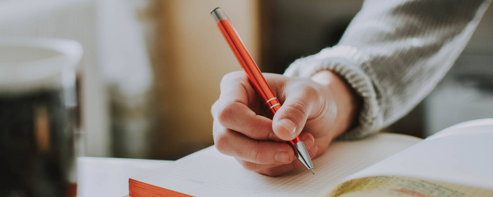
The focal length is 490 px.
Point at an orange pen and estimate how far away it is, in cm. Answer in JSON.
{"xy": [256, 78], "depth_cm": 33.9}
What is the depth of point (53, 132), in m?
0.168
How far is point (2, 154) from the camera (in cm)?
16.0
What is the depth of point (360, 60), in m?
0.446
